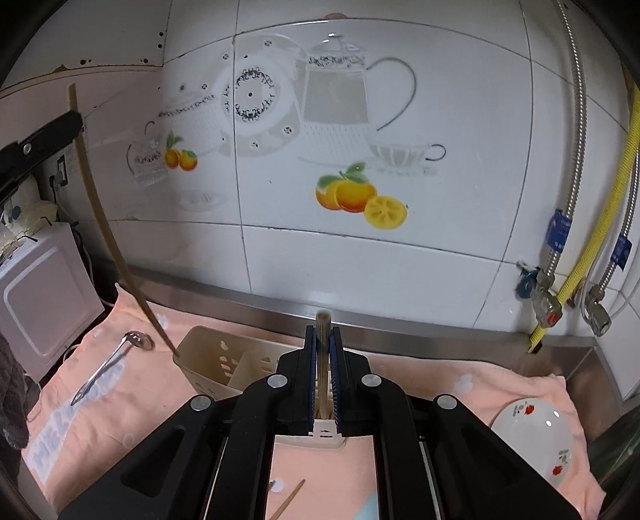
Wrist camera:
Of pixel (167, 147) and pixel (230, 286), the shallower in depth is pixel (167, 147).
Of pixel (465, 86) and pixel (177, 180), the shallower in depth is pixel (465, 86).
Of pixel (196, 406) and pixel (415, 198), the shallower in depth is pixel (196, 406).
